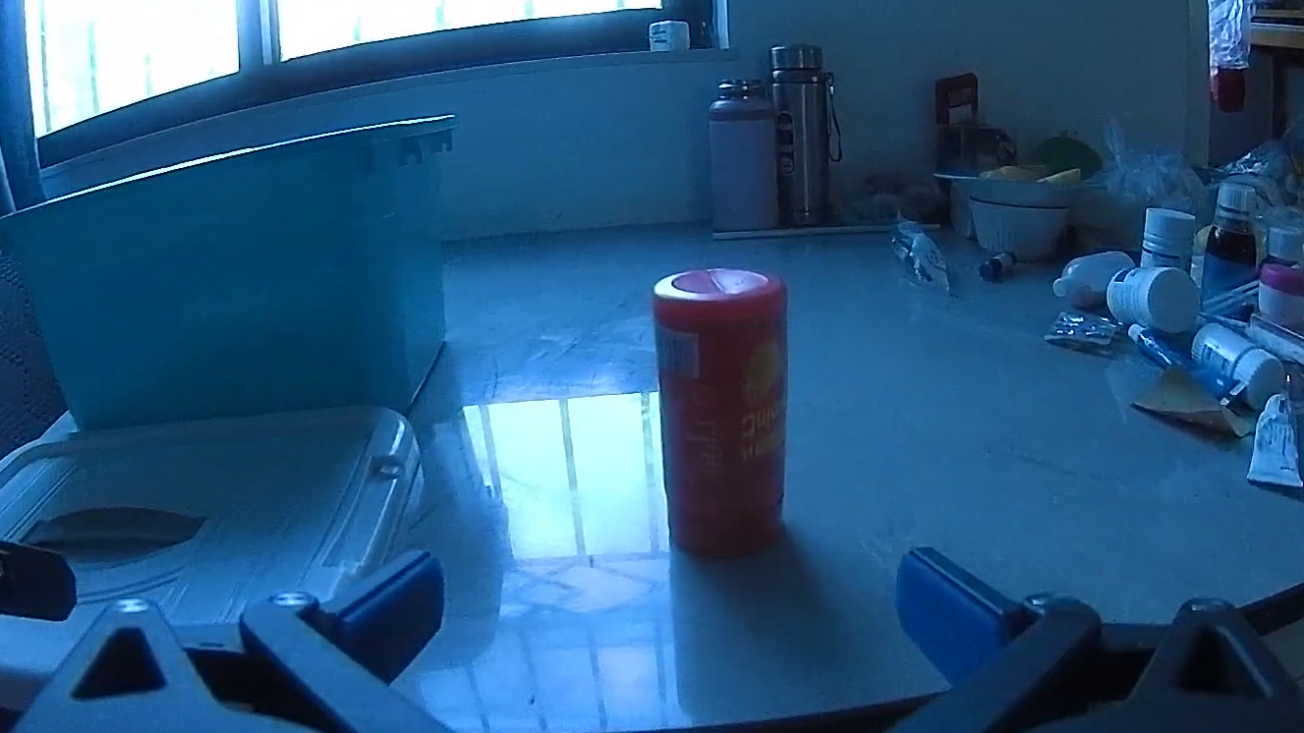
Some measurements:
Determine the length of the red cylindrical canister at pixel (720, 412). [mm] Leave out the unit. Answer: 112
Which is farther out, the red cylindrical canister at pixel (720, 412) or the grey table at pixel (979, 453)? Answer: grey table
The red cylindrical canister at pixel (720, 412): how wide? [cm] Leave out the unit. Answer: 4.6
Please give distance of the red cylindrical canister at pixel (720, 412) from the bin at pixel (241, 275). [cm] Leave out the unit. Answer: 28.2
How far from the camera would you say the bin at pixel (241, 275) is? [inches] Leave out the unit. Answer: 13.7
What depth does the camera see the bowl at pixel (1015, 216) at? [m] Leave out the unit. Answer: 0.696
